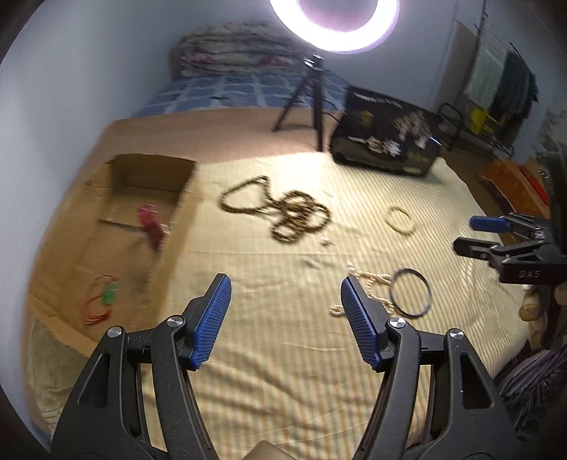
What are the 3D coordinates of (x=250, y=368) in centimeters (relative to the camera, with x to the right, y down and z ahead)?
(-3.2, 13.7, 17.2)

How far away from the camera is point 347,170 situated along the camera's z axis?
38.6 cm

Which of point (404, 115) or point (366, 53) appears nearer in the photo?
point (404, 115)

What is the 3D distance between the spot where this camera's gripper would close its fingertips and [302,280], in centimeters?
11.3

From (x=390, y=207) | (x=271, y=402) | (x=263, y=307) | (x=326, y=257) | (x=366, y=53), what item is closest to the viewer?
(x=271, y=402)

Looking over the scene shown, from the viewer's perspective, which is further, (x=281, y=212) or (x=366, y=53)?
(x=366, y=53)

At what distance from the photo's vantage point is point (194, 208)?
0.870ft

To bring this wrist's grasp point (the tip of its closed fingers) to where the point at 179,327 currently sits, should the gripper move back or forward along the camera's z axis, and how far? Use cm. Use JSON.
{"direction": "back", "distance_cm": 6.1}

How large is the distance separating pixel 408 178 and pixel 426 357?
0.434 meters

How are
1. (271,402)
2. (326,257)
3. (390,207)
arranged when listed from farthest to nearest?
(390,207), (326,257), (271,402)

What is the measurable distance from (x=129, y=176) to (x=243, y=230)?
0.211 meters

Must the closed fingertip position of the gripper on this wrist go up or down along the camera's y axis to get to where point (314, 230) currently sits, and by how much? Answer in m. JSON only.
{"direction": "up", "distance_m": 0.025}

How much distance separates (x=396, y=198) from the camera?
1.158 ft

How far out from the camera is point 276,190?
32.8 cm

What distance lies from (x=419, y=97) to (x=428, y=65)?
1.217 feet

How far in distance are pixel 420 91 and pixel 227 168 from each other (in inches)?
84.03

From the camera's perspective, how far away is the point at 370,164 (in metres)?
0.391

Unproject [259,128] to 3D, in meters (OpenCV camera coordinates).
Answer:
(-0.056, -0.217, 0.465)

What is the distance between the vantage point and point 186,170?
266 millimetres

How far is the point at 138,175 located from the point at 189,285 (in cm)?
19.5

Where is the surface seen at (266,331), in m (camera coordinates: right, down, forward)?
(-0.018, 0.107, 0.198)

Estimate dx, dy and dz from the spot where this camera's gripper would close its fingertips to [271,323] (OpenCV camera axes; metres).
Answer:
(-0.013, 0.066, 0.073)

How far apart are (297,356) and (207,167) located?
313 millimetres

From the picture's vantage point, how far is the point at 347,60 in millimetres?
1261

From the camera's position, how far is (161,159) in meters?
0.257

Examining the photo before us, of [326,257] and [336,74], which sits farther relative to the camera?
[336,74]

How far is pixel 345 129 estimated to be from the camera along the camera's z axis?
1.148 feet
